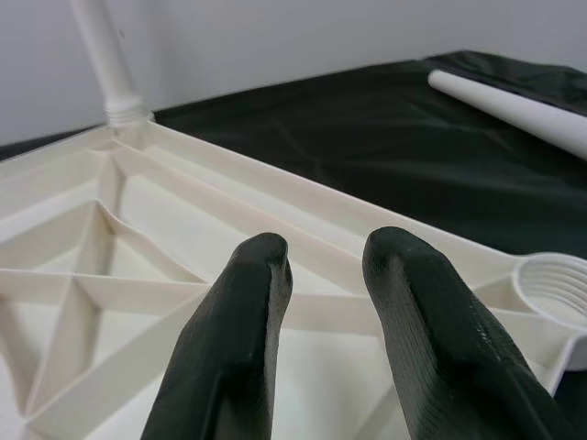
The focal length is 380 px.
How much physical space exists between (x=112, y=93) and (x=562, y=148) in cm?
48.1

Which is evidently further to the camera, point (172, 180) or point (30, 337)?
point (172, 180)

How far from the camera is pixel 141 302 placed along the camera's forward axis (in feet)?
0.70

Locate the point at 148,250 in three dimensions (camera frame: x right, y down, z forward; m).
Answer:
(-0.108, 0.023, 0.271)

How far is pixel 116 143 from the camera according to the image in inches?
15.61

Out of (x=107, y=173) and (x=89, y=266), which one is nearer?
(x=89, y=266)

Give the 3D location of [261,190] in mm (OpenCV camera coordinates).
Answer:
(-28, -25, 311)

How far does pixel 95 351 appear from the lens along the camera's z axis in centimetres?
20.6

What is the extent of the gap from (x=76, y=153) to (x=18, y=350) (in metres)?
0.24

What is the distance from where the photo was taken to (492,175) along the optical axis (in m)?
0.33

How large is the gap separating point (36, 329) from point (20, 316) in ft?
0.07

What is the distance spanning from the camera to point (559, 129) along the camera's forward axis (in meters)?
0.36

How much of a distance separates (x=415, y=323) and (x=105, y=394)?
0.536ft

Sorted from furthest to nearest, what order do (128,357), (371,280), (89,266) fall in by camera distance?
1. (89,266)
2. (128,357)
3. (371,280)

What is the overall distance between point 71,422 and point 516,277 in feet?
0.71

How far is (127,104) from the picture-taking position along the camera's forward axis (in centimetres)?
42.6

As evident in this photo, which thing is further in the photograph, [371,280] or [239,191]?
[239,191]

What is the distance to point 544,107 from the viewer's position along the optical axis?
387mm

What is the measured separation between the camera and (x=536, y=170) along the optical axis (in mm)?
331

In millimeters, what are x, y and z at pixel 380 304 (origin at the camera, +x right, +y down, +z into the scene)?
(21, 21, 91)

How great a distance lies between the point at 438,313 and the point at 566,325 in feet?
0.42

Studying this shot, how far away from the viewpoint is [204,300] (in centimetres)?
6.9

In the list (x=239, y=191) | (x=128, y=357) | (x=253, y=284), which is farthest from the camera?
(x=239, y=191)
